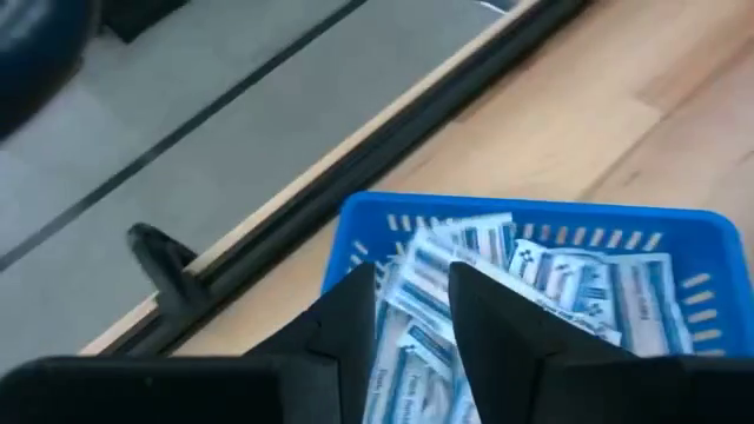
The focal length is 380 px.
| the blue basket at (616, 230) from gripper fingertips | 4 inches. |
